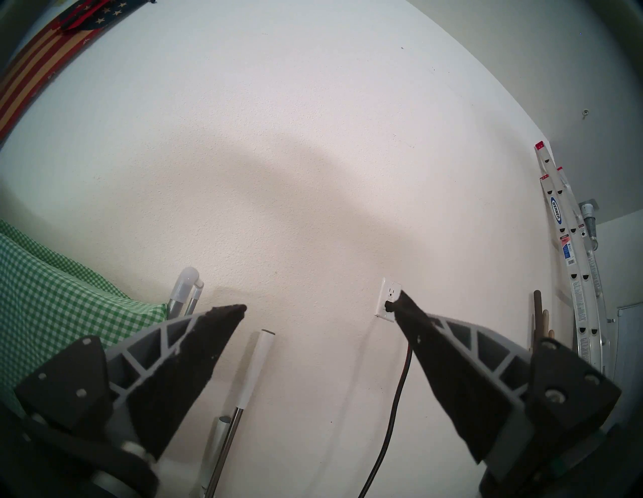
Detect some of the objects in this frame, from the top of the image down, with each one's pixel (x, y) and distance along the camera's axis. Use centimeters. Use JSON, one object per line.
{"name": "white electrical outlet", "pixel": [390, 290], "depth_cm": 68.7}
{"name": "wooden tool handle", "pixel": [539, 332], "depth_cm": 92.4}
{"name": "white plastic tube", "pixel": [263, 344], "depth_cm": 49.8}
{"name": "white plastic tube", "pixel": [222, 427], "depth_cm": 42.2}

